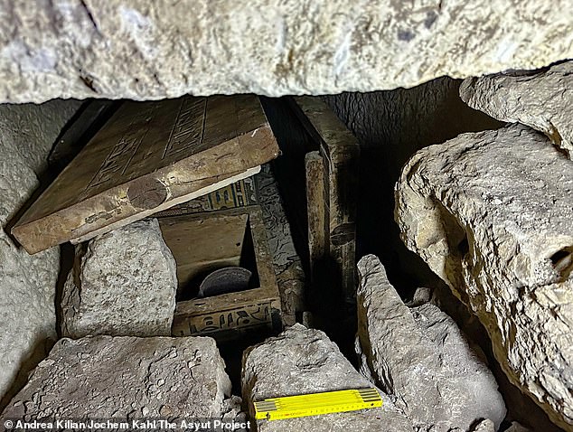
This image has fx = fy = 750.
i need the depth for the limestone rock at (122, 285)
I need it in m. Return JSON.
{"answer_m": 1.72}
Given the spot at (164, 16) and the yellow measuring scale at (317, 404), return the one closer to the camera. Return JSON.
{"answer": "spot at (164, 16)"}
For my depth test, please say which of the spot at (273, 5) and the spot at (431, 237) is the farther object. Return JSON.
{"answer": "spot at (431, 237)"}
What distance separates the wooden plank at (149, 165) from the camera in m? Return JSON.
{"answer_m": 1.61}
depth of the spot at (324, 307)
I need it in m. Return JSON.
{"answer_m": 2.37}
